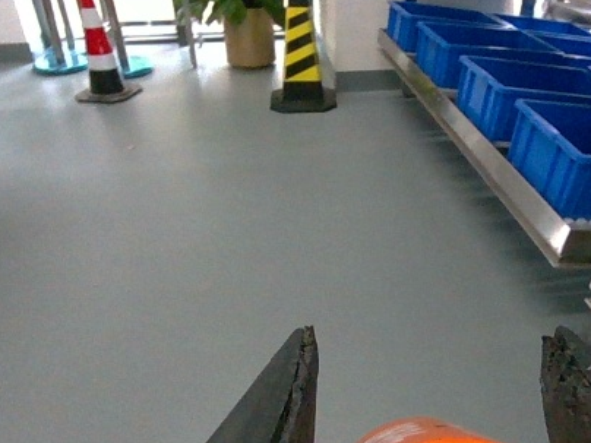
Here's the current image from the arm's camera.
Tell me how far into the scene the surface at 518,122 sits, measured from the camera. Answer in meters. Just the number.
1.61

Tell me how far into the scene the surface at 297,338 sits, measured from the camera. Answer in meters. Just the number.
0.10

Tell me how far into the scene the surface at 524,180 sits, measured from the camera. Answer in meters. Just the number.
1.53

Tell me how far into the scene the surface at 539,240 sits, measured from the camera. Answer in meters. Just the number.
1.44

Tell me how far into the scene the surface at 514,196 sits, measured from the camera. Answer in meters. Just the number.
1.58

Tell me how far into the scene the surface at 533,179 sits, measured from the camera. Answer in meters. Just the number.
1.52

